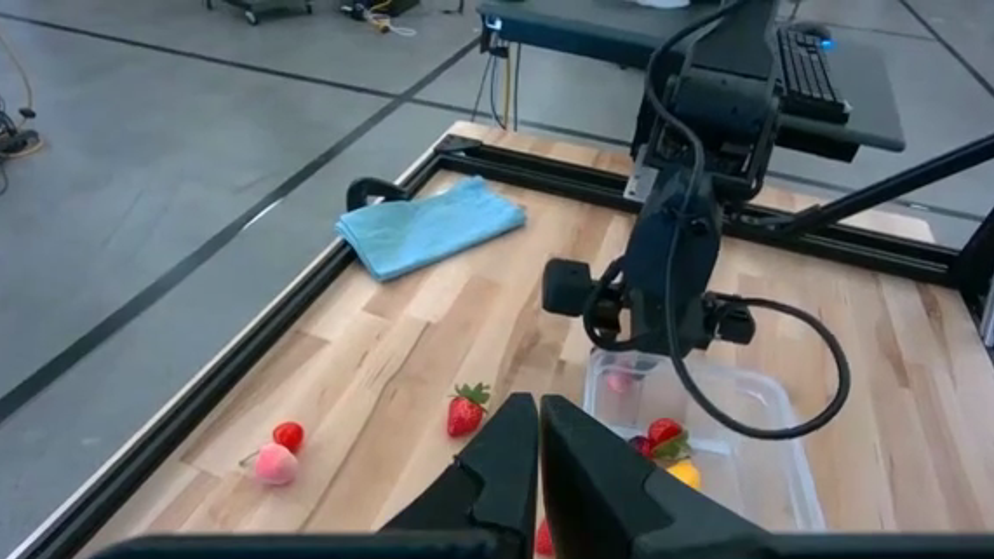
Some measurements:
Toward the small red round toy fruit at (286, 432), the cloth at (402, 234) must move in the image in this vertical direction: down.
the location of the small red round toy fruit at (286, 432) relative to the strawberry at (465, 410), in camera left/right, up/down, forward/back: 13.4 centimetres to the left, 1.2 centimetres down and 3.1 centimetres back
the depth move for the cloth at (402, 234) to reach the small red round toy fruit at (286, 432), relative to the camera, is closer
